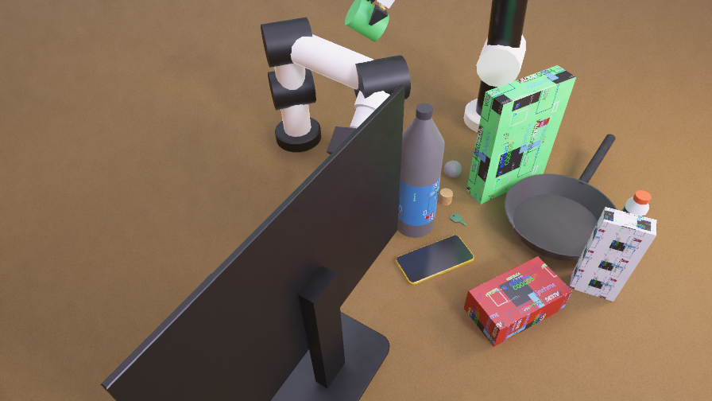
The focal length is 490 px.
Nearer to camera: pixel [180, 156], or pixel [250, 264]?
pixel [250, 264]
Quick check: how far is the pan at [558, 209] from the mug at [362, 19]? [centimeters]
65.6
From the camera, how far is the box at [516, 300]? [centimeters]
88.3
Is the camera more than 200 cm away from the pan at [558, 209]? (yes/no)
No.
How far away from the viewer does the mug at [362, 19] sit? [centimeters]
121.9
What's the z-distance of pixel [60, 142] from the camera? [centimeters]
133.4
